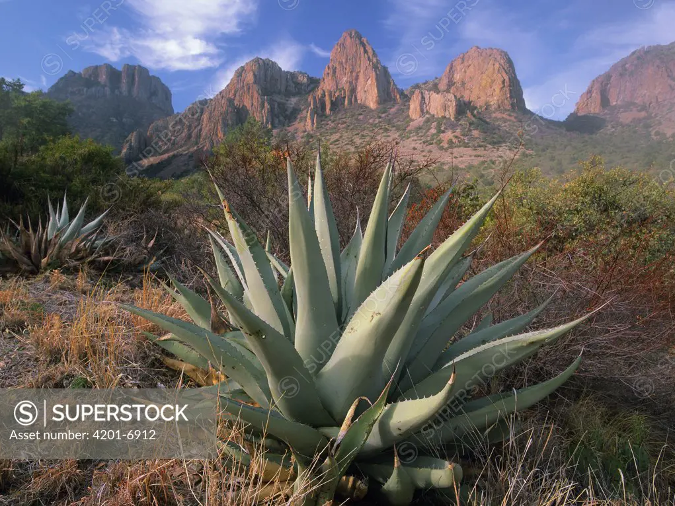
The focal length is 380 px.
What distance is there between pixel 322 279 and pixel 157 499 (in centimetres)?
124

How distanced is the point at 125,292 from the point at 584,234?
803cm

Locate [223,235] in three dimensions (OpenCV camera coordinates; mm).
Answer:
(-2129, -330, 7162)

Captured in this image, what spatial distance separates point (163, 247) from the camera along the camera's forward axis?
7.52m

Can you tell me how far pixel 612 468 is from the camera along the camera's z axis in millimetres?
2100

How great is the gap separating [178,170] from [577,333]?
47301mm

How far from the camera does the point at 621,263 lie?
4548mm

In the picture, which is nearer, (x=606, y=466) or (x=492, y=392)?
(x=606, y=466)

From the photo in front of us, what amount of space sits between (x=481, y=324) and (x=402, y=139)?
36474 mm

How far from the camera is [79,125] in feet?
237

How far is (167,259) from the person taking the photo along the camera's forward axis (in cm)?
706

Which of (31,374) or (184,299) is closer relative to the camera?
(184,299)

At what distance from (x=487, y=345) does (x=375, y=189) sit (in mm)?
6675

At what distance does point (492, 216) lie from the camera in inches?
397

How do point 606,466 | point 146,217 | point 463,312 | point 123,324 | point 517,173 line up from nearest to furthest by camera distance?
point 463,312
point 606,466
point 123,324
point 146,217
point 517,173

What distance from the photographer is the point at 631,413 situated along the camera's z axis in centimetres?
320

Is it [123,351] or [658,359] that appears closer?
[123,351]

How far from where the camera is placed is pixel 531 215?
31.1 feet

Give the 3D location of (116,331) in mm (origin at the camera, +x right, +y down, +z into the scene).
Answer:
(-1788, 634, 3098)

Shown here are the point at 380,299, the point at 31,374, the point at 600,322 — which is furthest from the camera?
the point at 600,322

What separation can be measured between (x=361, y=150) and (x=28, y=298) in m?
8.07

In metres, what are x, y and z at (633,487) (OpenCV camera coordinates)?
(1.47, 1.17, 1.90)

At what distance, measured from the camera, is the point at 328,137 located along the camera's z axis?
140 ft
